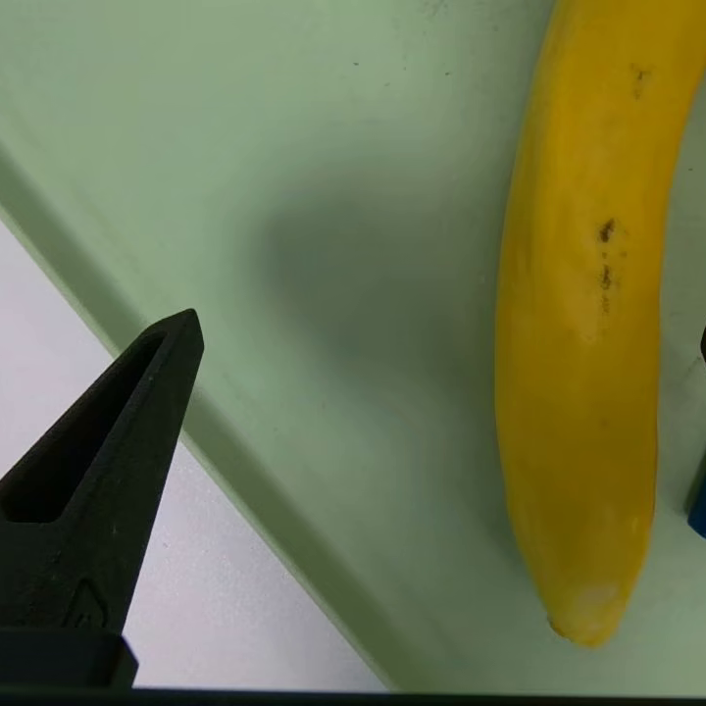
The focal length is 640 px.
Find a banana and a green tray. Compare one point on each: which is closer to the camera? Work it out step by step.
Banana: pixel (628, 47), depth ≈ 12.0 cm
Green tray: pixel (235, 155), depth ≈ 16.9 cm
Depths: 12.0 < 16.9
Answer: banana
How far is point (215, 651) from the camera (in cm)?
18.7
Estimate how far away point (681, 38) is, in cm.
12.0
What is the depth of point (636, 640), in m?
0.170
